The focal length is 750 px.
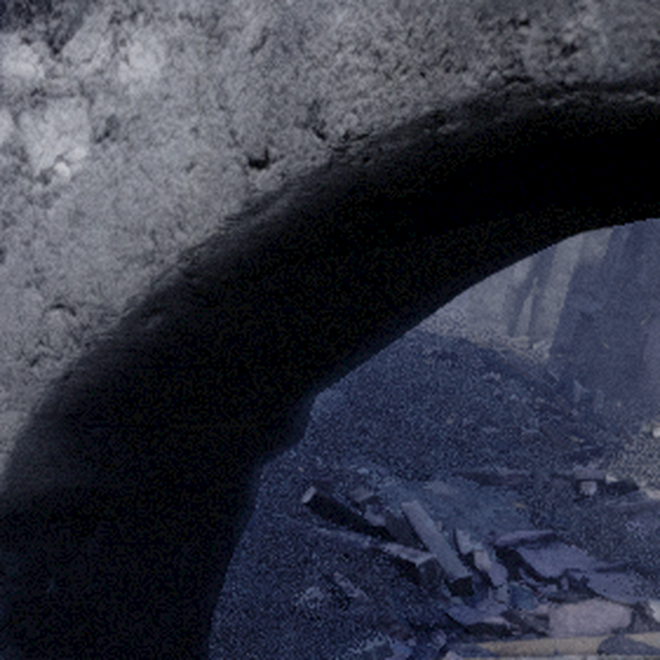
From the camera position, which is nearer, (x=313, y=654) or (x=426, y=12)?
(x=426, y=12)

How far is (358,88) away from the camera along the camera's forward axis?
964mm

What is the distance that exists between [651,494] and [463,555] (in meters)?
3.64

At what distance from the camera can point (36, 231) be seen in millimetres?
1355

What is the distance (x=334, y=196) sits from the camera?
3.64 feet

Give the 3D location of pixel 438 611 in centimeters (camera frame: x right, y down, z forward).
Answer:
(81, 212, 529)

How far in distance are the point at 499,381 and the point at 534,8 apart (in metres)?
15.3

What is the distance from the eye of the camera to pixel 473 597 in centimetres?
583

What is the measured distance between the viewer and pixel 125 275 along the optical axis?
1217mm

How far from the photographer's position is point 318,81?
100 cm

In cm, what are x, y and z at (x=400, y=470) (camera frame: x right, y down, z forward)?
(88, 175, 897)

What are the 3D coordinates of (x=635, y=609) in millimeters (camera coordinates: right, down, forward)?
(2470, 2244, 5497)

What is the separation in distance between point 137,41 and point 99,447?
75cm

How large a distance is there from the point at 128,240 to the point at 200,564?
1.20 metres

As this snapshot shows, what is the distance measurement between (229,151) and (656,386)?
1856cm

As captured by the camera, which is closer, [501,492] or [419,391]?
[501,492]

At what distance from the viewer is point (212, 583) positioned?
7.18 feet

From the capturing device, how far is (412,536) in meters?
6.49

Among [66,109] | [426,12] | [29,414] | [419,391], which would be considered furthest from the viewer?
[419,391]

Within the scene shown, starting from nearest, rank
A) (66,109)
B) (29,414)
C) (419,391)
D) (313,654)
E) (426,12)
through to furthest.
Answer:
(426,12) → (66,109) → (29,414) → (313,654) → (419,391)

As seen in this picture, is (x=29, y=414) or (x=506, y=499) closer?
(x=29, y=414)

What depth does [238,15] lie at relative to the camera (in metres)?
1.10

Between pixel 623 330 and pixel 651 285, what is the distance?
1224 mm
